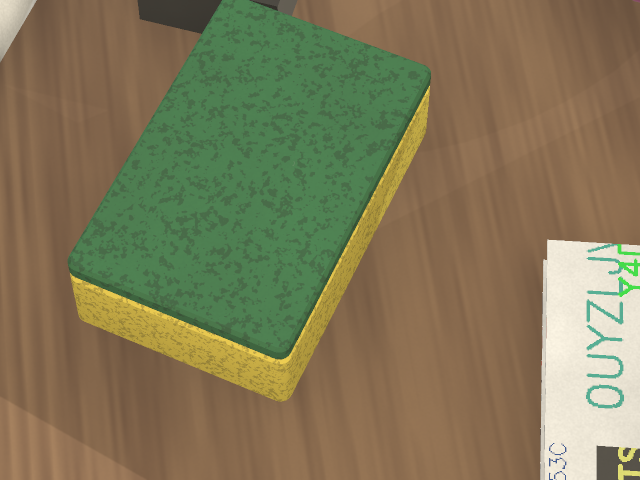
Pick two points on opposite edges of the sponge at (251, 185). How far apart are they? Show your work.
Actual span ≈ 10.7 cm
Edge pixels: (165, 354), (331, 31)
Span in the image = √((331 − 165)² + (354 − 31)²) = 363 px
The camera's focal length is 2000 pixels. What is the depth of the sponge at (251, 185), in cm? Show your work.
Depth = focal length × actual span ÷ span in the image = 2000 × 10.7 ÷ 363 = 59.0 cm
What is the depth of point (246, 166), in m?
0.56
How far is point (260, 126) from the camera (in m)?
0.57
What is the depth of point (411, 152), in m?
0.60
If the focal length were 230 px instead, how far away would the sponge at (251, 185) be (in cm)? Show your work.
Depth = focal length × actual span ÷ span in the image = 230 × 10.7 ÷ 363 = 6.8 cm
